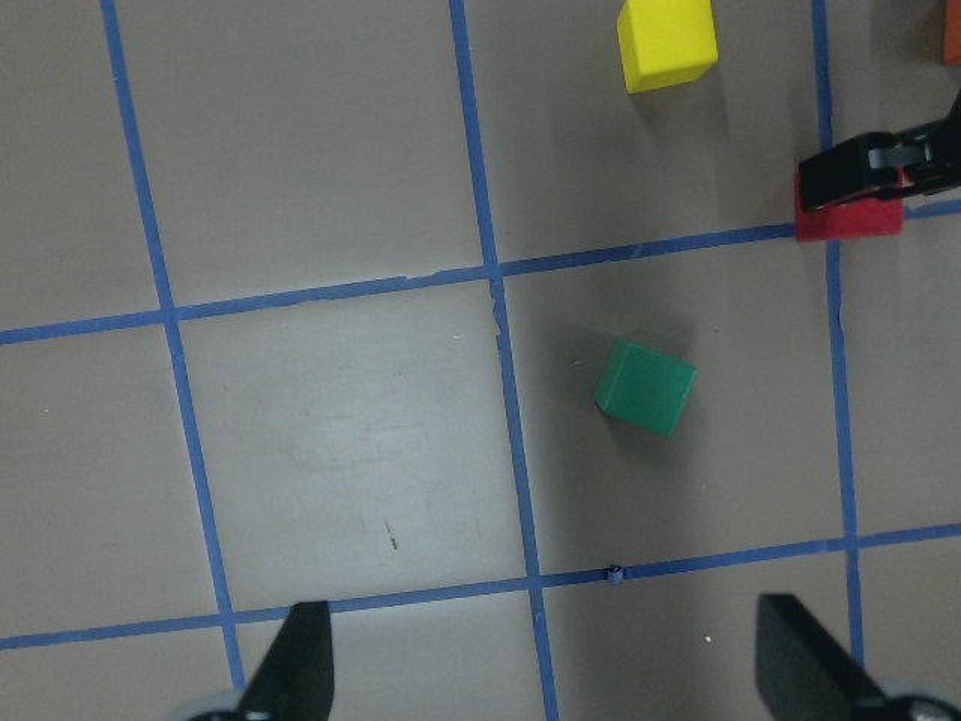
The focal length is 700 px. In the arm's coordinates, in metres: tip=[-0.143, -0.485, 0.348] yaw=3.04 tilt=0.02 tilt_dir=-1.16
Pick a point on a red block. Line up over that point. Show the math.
Red block: at (865, 218)
Spot straight below the gripper: (511, 397)
Offset right in the image ~ 0.224 m
Offset up in the image ~ 0.119 m
Image right, in the arm's axes = (cos(yaw), sin(yaw)) = (cos(3.04), sin(3.04)) = (-0.995, 0.101)
Image up, in the arm's axes = (-sin(yaw), cos(yaw)) = (-0.101, -0.995)
Move = offset right * image right + offset up * image up = 0.224 * (-0.995, 0.101) + 0.119 * (-0.101, -0.995) = (-0.235, -0.096) m
Goal = tip + move = (-0.143, -0.485) + (-0.235, -0.096) = (-0.378, -0.581) m
Distance to move = sqrt((-0.235)**2 + (-0.096)**2) = 0.254 m
Lined up already (within 0.02 m)? 0.254 >= 0.02, so no
